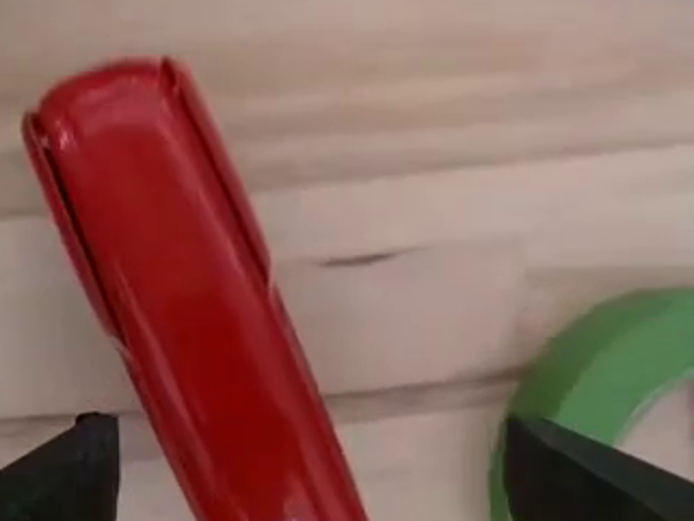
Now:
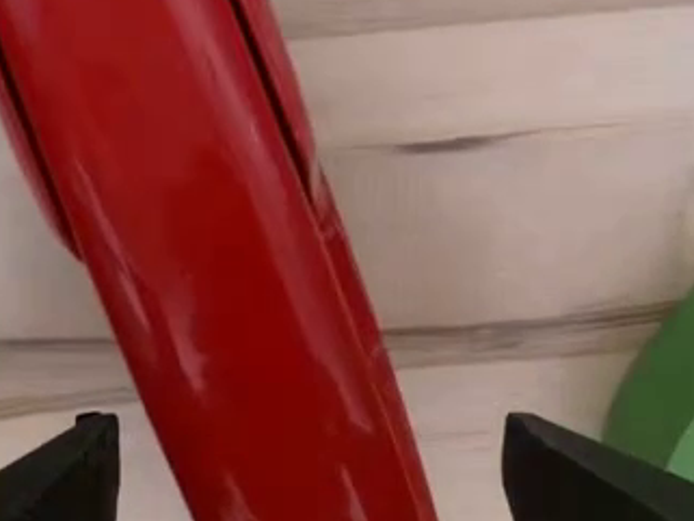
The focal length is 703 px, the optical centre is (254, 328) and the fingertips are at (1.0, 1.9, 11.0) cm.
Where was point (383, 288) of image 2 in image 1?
[320, 361]
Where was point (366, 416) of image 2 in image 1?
[317, 440]
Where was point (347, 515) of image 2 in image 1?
[309, 500]
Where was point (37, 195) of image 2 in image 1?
[91, 298]
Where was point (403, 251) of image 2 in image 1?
[332, 336]
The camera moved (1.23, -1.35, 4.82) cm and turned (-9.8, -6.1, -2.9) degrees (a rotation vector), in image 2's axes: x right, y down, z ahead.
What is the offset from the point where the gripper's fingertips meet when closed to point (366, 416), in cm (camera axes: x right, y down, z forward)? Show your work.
Match in image 1: (317, 440)
Lens distortion: small
Without the rotation = (317, 440) rotated by (9.8, 6.1, 2.9) degrees = (390, 324)
Shift in y = 324 - 416 = -92 px
Pixels from centre = 324 - 328 = -4 px
Depth = (focal length * move down - pixels from centre * move ahead) / shift = (703 * (-1.35) - (-4) * 4.82) / (-92) = (-949.05 - (-19.28)) / (-92) = -929.77 / (-92) = 10.1 cm
Right of the camera = (x - centre x) * depth / focal length = (366 - 254) * 10.1 / 703 = 1.6 cm
Down from the camera = (y - centre y) * depth / focal length = (416 - 328) * 10.1 / 703 = 1.3 cm
From the fingertips = (right, down, depth) - fingertips = (1.6, 1.3, 10.1) - (1.0, 1.9, 11.0) = (0.6, -0.6, -0.9) cm
Is that point where the fingertips would close? yes
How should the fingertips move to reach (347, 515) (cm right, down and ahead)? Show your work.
Match in image 1: (309, 500)
Lens distortion: small
Without the rotation = (309, 500) rotated by (9.8, 6.1, 2.9) degrees = (377, 382)
Shift in y = 382 - 515 = -133 px
Pixels from centre = 382 - 328 = 54 px
Depth = (focal length * move down - pixels from centre * move ahead) / shift = (703 * (-1.35) - 54 * 4.82) / (-133) = (-949.05 - 260.28) / (-133) = -1209.33 / (-133) = 9.1 cm
Right of the camera = (x - centre x) * depth / focal length = (347 - 254) * 9.1 / 703 = 1.2 cm
Down from the camera = (y - centre y) * depth / focal length = (515 - 328) * 9.1 / 703 = 2.4 cm
From the fingertips = (right, down, depth) - fingertips = (1.2, 2.4, 9.1) - (1.0, 1.9, 11.0) = (0.2, 0.5, -1.9) cm
Is that point where the fingertips would close? yes
